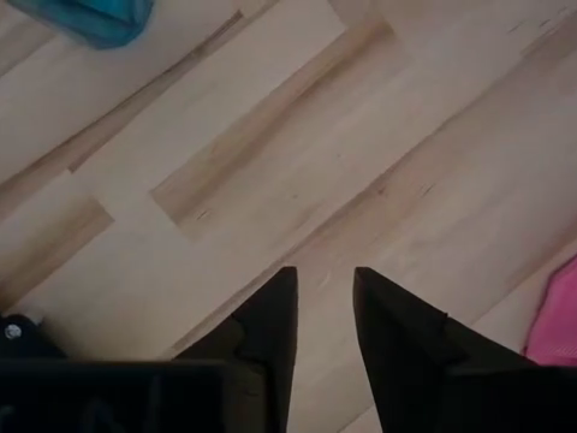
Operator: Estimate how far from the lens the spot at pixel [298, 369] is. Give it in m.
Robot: 0.291 m
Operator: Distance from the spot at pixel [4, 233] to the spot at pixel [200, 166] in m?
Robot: 0.137 m
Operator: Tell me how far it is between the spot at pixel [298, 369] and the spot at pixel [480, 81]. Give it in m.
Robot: 0.251 m
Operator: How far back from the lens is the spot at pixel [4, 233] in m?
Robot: 0.257 m
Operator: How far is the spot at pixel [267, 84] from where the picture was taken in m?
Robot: 0.264 m
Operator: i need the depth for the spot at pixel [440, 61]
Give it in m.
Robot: 0.275 m
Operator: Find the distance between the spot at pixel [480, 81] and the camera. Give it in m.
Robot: 0.280 m
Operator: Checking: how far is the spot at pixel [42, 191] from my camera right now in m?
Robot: 0.256 m
